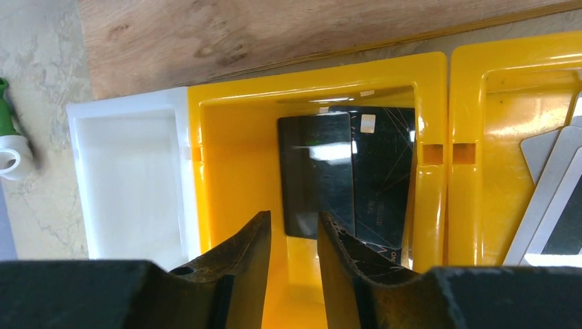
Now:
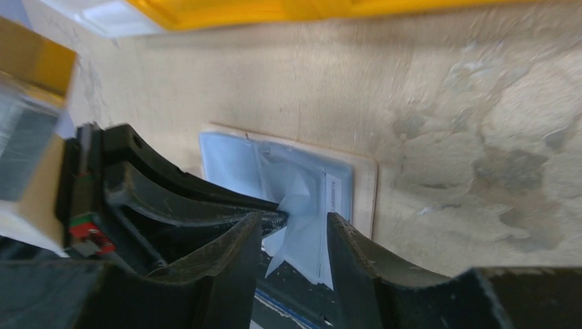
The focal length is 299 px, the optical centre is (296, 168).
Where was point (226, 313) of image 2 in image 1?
on the gripper
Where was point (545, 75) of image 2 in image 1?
out of view
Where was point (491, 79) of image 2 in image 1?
out of view
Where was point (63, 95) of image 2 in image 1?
moved
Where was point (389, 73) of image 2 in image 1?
out of view
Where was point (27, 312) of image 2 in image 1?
on the gripper
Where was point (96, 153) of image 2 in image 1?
moved
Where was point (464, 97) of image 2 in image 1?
out of view
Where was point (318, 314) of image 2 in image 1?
out of view
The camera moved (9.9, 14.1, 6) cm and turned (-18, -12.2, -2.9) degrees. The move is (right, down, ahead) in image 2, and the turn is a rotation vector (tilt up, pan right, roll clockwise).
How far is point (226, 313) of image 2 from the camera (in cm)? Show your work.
In image 1: it moves with the camera, so can't triangulate
Depth by eye: about 7.2 cm
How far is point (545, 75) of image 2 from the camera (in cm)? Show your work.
In image 1: out of view, so can't triangulate
Depth by eye: about 10.2 cm
